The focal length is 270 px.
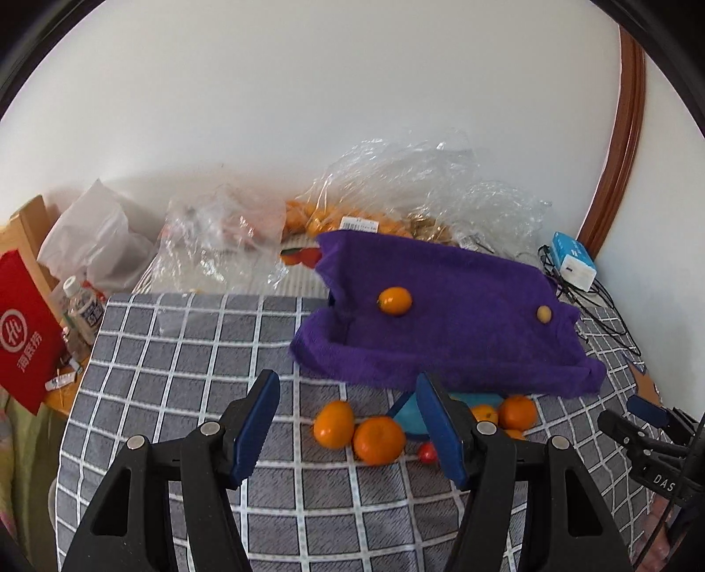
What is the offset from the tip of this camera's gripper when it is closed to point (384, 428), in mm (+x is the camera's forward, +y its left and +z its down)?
(55, -28, 56)

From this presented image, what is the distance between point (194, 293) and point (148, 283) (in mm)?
99

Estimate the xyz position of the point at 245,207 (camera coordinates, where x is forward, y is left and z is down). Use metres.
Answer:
(0.337, 0.140, -0.134)

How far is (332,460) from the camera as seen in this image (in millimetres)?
187

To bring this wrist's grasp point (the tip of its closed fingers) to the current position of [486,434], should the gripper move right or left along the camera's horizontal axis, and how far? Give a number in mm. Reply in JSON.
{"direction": "right", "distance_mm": 41}

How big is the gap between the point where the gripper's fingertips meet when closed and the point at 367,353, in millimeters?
94

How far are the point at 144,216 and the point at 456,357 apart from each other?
0.626 meters

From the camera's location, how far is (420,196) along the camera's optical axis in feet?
1.368

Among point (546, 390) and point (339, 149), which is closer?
point (546, 390)

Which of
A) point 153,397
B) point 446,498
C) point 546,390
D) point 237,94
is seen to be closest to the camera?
point 446,498

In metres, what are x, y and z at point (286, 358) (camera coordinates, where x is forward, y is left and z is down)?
(0.244, 0.057, 0.049)

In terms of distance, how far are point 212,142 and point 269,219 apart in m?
0.220

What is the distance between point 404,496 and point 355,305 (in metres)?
0.204

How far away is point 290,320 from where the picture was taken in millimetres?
280

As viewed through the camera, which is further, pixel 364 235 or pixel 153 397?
pixel 364 235

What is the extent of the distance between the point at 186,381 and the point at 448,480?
0.247 metres

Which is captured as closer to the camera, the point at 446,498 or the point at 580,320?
the point at 446,498

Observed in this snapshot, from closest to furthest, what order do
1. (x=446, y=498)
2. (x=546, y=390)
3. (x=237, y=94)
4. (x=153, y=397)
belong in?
(x=446, y=498)
(x=153, y=397)
(x=546, y=390)
(x=237, y=94)

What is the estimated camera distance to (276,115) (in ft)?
1.162

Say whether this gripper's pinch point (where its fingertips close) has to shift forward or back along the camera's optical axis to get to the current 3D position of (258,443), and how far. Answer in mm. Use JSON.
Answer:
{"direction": "back", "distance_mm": 53}

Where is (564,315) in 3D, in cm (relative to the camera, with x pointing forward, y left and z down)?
(29.0, -30.2, 1.3)

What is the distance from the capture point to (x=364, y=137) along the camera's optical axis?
39.1 centimetres

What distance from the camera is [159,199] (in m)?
0.422

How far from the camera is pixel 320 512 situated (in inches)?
6.05

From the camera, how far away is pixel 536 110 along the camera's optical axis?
329 mm

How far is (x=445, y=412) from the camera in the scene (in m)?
0.079

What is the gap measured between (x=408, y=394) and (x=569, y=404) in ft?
0.704
